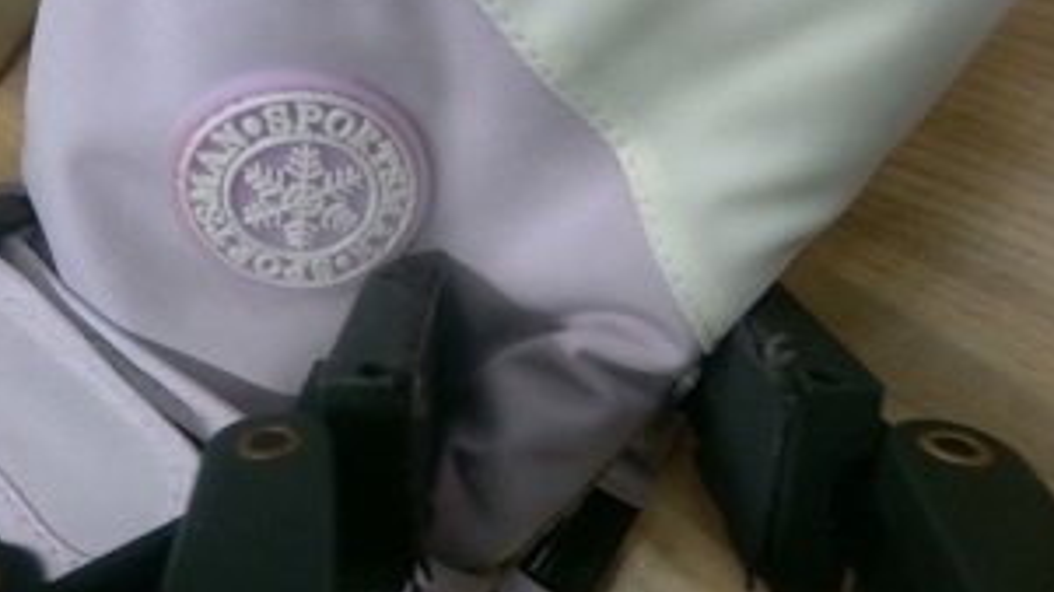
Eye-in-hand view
### Does a 1 centimeter opening suffice to grasp the round snowflake badge across its width? Write 1 for yes and 0 for no.
0

### At what distance from the camera does the round snowflake badge appear? Round it.
9 centimeters

